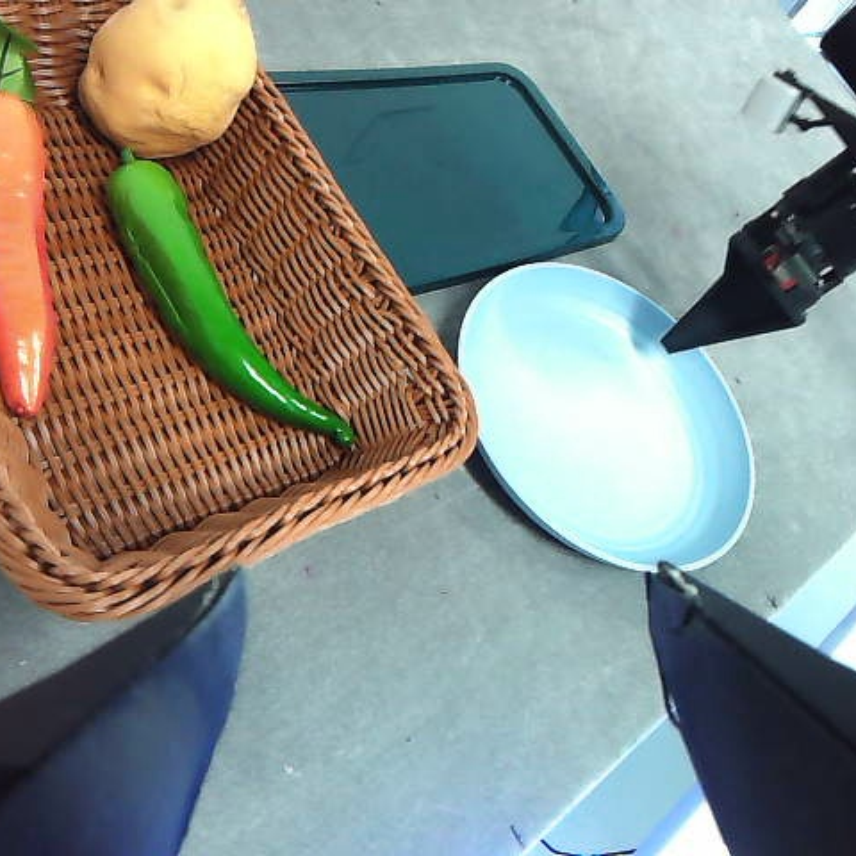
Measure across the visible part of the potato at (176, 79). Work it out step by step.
Physical size: about 7.7 cm
Edges: (81, 79), (255, 79)
Size in the image = 255 - 81 = 174 px
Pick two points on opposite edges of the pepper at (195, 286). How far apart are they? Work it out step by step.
Physical size: about 13.7 cm
Edges: (114, 171), (295, 427)
Size in the image = sqrt((295 - 114)^2 + (427 - 171)^2) = 314 px
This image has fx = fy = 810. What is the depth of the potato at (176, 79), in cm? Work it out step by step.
Distance from the camera = focal length * physical size / size in the image = 810 * 7.7 / 174 = 35.8 cm
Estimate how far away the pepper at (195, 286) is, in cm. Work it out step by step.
Distance from the camera = focal length * physical size / size in the image = 810 * 13.7 / 314 = 35.3 cm
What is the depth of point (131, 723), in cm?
9.1
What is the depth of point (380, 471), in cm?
31.8
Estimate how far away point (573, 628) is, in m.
0.400
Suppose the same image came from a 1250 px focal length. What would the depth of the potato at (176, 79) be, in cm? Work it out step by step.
Distance from the camera = focal length * physical size / size in the image = 1250 * 7.7 / 174 = 55.3 cm
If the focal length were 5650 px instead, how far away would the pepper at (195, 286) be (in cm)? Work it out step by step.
Distance from the camera = focal length * physical size / size in the image = 5650 * 13.7 / 314 = 246.5 cm
